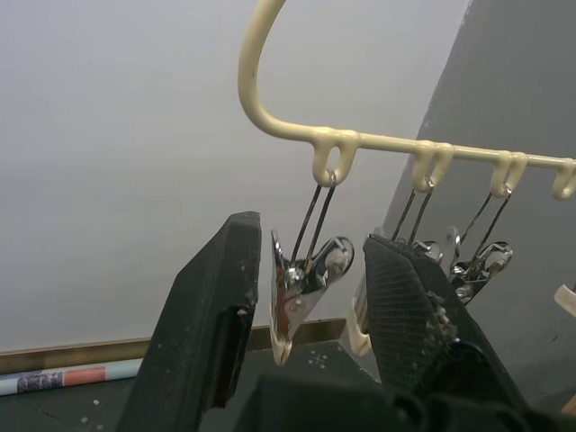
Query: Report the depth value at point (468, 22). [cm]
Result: 79.4 cm
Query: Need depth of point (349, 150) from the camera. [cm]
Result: 15.5 cm
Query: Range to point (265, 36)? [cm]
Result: 11.8 cm
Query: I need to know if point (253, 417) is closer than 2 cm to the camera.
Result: no
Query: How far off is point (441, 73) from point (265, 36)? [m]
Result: 0.921 m
